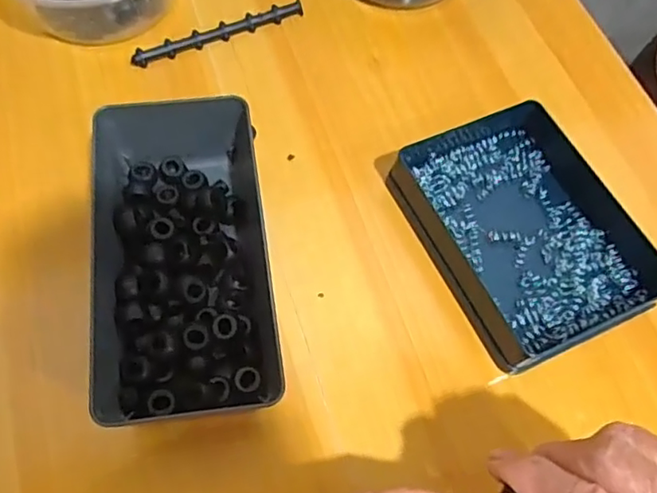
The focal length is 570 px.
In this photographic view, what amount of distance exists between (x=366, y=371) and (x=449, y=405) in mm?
49

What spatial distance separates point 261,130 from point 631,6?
0.81 m

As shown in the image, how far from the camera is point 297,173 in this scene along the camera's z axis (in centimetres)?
37.9

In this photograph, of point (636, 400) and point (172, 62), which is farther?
point (172, 62)

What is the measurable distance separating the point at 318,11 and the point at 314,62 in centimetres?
5.1

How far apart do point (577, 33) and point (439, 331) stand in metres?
0.28

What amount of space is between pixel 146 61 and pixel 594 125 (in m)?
0.32

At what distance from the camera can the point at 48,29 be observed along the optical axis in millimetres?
405

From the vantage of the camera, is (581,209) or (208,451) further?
(581,209)

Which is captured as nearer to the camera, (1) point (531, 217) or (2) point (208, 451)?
(2) point (208, 451)

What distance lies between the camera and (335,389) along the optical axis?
12.63 inches

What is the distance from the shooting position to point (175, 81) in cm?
40.3

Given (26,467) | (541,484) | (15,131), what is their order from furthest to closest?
(15,131) → (26,467) → (541,484)

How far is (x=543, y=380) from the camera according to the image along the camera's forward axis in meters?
0.33

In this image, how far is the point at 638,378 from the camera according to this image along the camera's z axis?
0.34 m

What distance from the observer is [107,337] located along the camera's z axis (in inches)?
11.12

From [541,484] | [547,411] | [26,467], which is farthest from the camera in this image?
[547,411]

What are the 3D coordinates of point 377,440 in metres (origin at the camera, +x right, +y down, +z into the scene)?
(0.026, 0.104, 0.310)

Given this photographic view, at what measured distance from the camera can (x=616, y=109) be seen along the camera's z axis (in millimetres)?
426

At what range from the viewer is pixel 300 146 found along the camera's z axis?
15.30 inches

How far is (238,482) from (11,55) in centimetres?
33.6

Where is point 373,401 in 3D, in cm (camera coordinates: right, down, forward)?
(2.5, 8.6, 32.0)

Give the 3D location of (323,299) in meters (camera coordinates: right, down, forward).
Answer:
(-0.003, 0.032, 0.344)
